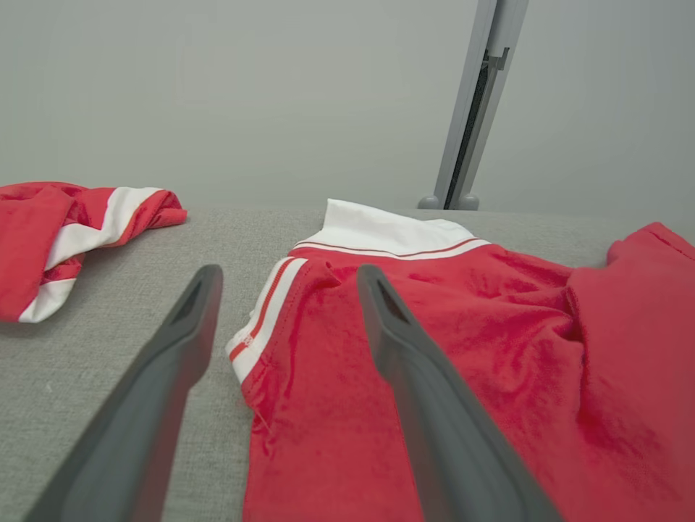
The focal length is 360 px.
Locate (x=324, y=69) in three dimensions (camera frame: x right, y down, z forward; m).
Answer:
(-0.038, -0.321, 0.605)

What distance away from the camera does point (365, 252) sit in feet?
0.926

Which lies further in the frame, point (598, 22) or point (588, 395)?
point (598, 22)

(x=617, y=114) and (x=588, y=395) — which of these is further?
(x=617, y=114)

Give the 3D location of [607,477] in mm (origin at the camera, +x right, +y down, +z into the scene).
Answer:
(105, 87, 148)

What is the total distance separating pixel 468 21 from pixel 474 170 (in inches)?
10.12

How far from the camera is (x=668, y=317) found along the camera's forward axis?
0.200 metres

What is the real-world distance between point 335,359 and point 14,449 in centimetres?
15.6

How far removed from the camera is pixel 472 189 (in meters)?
0.766

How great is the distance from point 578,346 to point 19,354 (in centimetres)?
30.0

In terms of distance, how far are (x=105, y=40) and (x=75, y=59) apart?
6.3 cm

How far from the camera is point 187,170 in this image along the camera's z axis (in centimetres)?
66.5

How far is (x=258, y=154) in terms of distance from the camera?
66.7 cm

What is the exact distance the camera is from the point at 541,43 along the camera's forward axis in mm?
630

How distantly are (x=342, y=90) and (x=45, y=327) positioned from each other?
57.3 cm

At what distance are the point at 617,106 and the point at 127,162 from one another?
2.986ft

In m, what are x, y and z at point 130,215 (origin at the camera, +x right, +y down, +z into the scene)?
(-0.199, -0.043, 0.307)

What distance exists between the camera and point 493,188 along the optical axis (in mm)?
765

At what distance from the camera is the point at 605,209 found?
0.802 m

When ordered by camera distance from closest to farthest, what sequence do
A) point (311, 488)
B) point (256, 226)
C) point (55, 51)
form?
point (311, 488) < point (256, 226) < point (55, 51)

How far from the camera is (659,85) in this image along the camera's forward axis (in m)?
0.678

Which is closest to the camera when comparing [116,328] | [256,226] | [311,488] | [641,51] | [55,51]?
[311,488]

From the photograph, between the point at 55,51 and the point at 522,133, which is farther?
the point at 522,133
